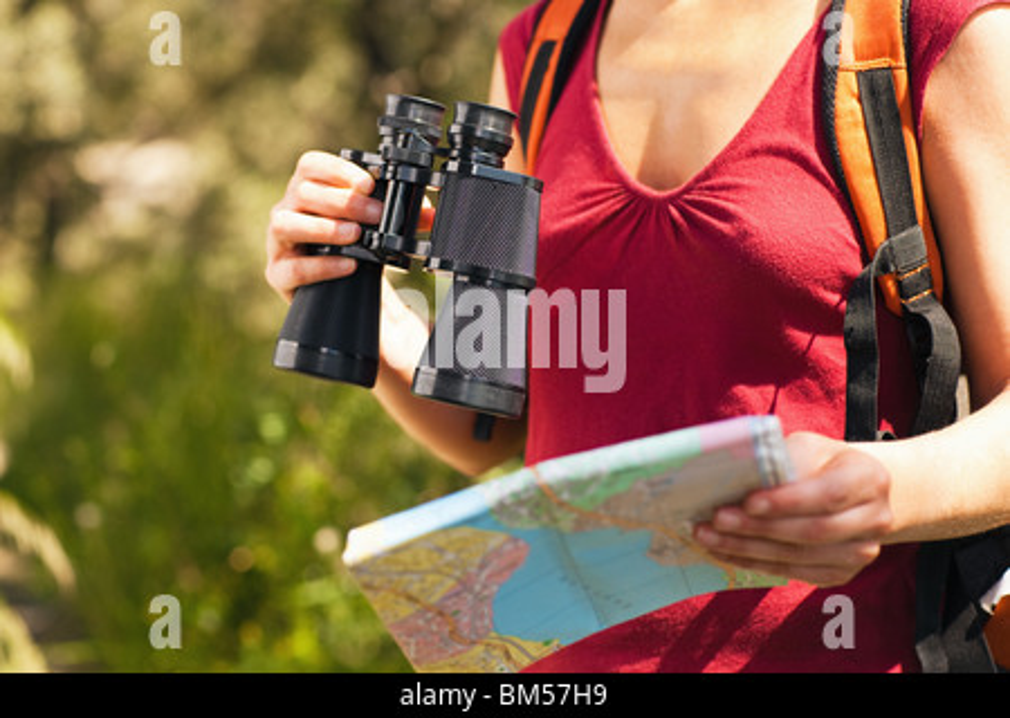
Determine whether the black binoculars is located at a distance greater than 600 mm from the camera.
a. Yes
b. No
Answer: a. Yes
Quick one: depth of the spot at pixel x=629, y=357?
a. 2001 mm
b. 1206 mm
Answer: b. 1206 mm
Is the map seen at x=559, y=548 less than 600 mm out from the lens?
a. Yes
b. No
Answer: b. No
